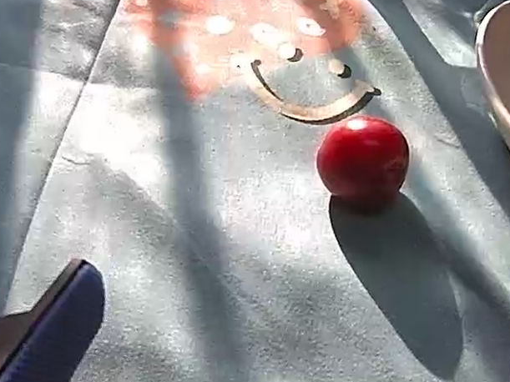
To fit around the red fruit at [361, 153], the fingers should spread 3.9 cm.
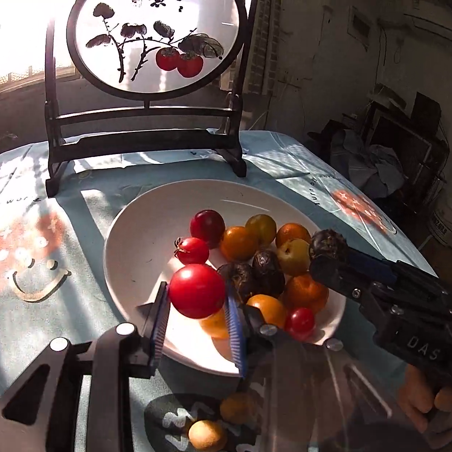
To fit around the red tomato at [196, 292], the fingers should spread 2.9 cm.
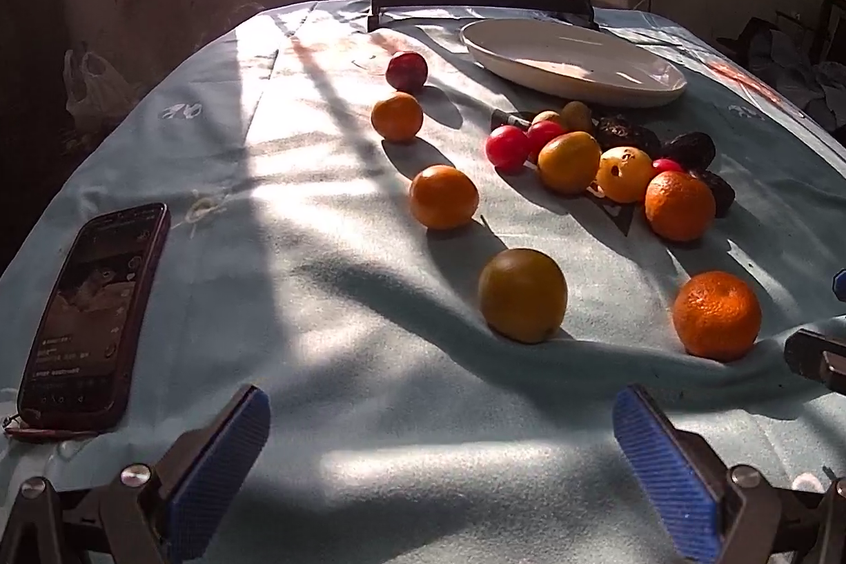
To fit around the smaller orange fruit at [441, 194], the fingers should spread 3.7 cm.
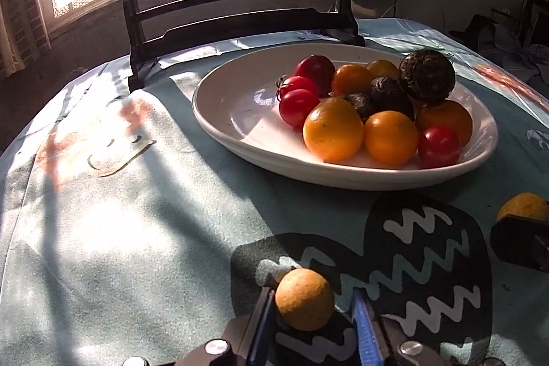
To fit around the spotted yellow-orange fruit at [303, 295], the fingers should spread 2.7 cm.
